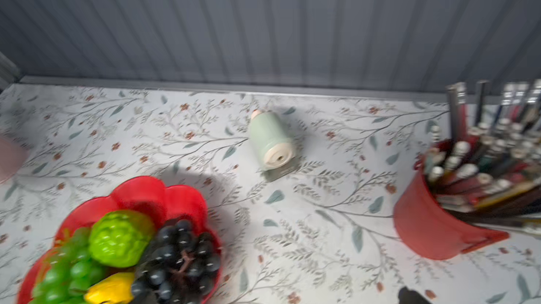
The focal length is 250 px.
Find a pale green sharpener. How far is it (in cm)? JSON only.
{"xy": [274, 147], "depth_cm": 32.4}
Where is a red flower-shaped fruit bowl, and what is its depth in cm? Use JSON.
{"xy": [142, 194], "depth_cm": 37.3}
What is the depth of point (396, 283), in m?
0.30
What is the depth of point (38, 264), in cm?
31.9
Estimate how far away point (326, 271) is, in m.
0.32
